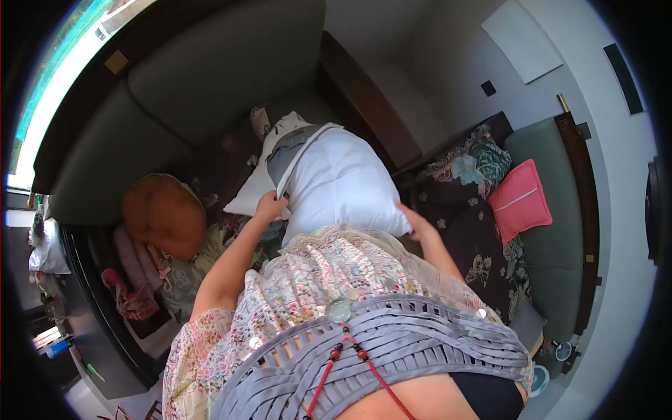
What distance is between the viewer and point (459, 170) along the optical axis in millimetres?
785

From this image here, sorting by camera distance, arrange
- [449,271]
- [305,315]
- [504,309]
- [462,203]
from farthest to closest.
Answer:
[504,309] > [462,203] > [449,271] > [305,315]

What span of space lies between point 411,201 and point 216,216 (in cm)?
88.9

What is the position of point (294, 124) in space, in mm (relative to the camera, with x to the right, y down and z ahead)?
(-166, -350, 812)

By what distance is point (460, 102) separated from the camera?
3.524ft

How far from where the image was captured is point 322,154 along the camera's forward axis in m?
0.574

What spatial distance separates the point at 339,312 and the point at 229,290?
22.3 centimetres

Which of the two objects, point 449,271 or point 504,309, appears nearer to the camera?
point 449,271

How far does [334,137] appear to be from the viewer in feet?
2.006

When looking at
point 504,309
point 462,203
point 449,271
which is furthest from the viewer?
point 504,309

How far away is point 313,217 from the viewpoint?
19.81 inches

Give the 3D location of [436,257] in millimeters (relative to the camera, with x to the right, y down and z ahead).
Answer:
(224, 104, 430)

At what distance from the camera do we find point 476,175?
787mm

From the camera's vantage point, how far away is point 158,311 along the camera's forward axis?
0.621 metres

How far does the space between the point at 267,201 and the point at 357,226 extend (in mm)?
220

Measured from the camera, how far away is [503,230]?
982 millimetres

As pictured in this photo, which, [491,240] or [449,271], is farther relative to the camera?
[491,240]

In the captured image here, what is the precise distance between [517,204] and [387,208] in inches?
34.10

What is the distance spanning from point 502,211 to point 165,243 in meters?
1.588

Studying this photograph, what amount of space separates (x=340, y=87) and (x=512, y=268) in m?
1.481

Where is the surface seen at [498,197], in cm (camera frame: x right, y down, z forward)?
(92.1, -7.2, 95.7)

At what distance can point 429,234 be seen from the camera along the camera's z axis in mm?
467
